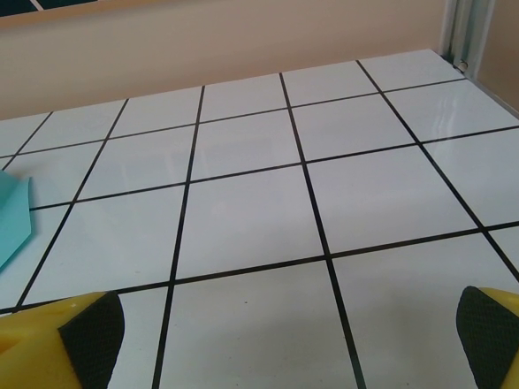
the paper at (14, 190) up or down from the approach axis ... down
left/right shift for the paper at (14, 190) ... 0.252 m left
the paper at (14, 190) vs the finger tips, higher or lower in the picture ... higher
